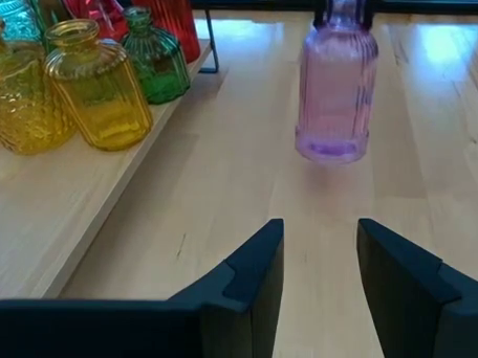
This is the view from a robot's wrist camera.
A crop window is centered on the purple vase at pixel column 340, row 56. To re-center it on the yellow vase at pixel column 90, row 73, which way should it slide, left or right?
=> Left.
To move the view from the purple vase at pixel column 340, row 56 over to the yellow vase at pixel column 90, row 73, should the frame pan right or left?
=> Left.
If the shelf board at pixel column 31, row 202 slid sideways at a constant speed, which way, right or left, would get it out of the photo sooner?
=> Left.
